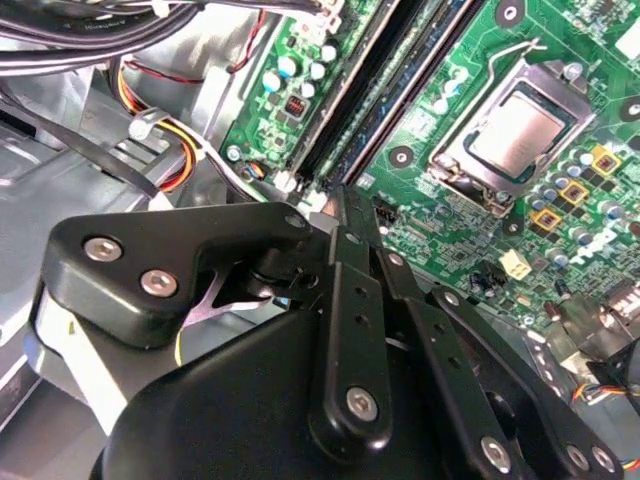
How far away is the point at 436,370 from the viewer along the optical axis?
0.269 ft

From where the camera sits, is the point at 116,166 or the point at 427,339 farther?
the point at 116,166

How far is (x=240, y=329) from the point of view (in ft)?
0.902

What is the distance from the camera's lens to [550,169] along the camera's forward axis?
19.3 cm

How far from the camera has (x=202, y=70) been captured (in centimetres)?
19.8

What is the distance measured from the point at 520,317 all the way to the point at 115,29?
25.8 cm

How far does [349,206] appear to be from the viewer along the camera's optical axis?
0.503 ft

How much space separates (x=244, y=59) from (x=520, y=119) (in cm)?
13.1

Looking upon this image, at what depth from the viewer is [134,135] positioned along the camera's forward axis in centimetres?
16.7

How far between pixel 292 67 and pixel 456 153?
0.088 m

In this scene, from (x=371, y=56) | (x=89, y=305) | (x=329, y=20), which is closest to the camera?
(x=89, y=305)

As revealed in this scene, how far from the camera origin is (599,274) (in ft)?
0.749

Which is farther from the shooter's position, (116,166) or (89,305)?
(116,166)

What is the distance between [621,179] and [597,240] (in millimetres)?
37

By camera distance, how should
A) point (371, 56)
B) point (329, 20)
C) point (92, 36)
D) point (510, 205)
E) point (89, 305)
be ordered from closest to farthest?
point (89, 305)
point (92, 36)
point (329, 20)
point (371, 56)
point (510, 205)

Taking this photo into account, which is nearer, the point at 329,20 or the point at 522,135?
the point at 329,20

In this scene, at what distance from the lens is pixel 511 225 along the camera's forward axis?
0.705 ft

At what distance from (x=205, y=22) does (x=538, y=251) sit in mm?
213

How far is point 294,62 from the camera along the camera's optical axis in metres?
0.172

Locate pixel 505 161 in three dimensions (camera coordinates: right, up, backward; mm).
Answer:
(90, 36, -191)

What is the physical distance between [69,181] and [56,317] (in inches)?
3.19

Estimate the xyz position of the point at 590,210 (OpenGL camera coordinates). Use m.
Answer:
(0.144, 0.014, -0.207)

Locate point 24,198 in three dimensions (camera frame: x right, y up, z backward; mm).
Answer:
(-94, 12, -125)
